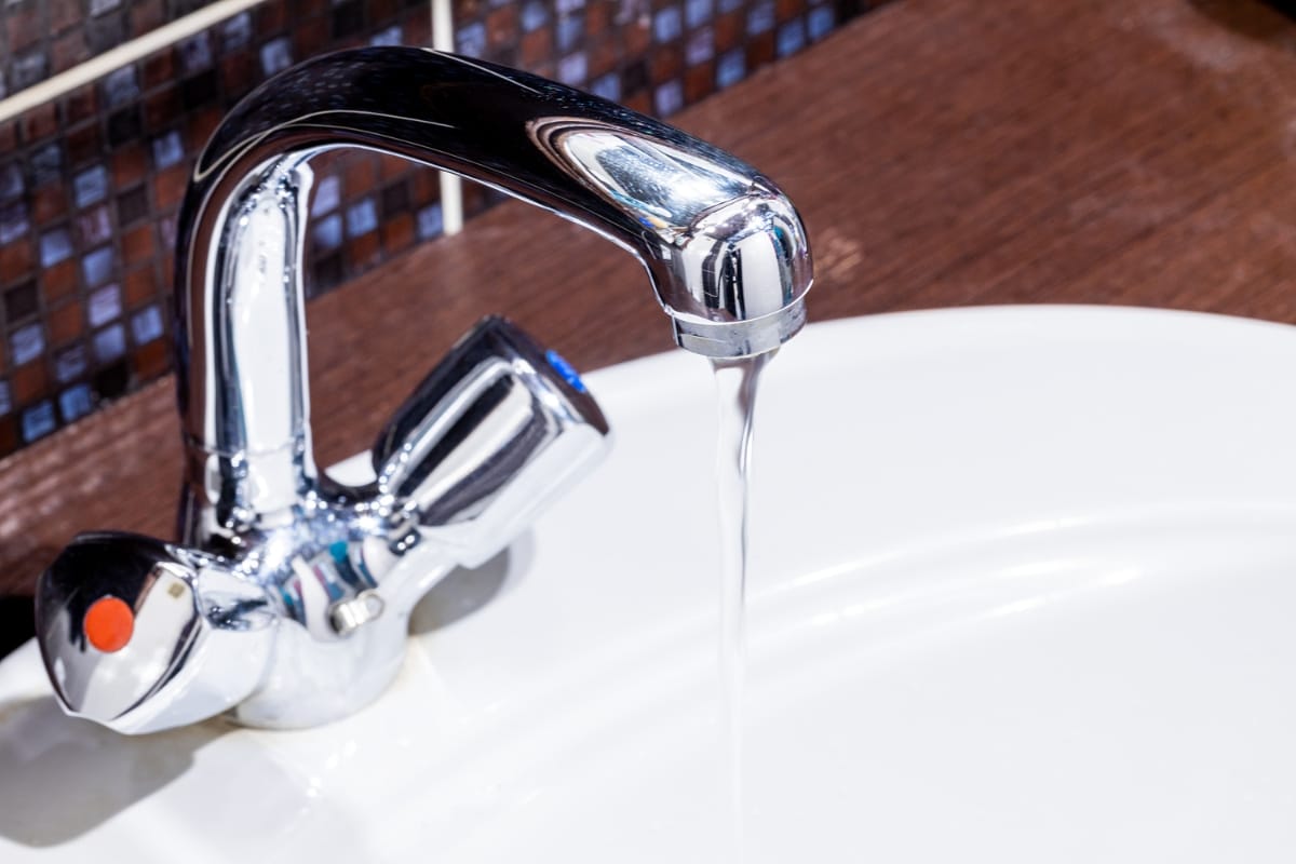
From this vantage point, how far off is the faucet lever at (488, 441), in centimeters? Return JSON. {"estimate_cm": 61.2}
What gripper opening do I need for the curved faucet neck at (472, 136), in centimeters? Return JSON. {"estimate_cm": 11.6}
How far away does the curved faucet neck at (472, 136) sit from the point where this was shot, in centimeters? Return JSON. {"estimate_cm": 51.8}
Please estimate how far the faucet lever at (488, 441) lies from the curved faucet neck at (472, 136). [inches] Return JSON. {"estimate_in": 4.4}
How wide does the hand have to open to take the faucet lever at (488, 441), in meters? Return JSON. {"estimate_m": 0.040}
